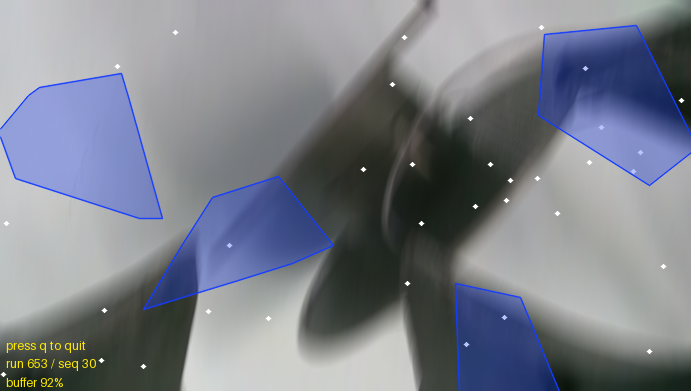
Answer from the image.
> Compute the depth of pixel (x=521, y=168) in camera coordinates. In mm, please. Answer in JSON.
{"answer_mm": 181}
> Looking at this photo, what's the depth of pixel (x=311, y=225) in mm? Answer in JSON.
{"answer_mm": 349}
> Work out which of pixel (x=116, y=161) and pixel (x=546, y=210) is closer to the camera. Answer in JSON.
{"answer": "pixel (x=116, y=161)"}
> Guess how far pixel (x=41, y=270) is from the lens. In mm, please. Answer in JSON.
{"answer_mm": 287}
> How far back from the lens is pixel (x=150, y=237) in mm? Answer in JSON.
{"answer_mm": 313}
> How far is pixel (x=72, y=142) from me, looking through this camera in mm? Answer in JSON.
{"answer_mm": 314}
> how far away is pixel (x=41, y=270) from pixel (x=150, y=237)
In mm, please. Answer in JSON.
{"answer_mm": 69}
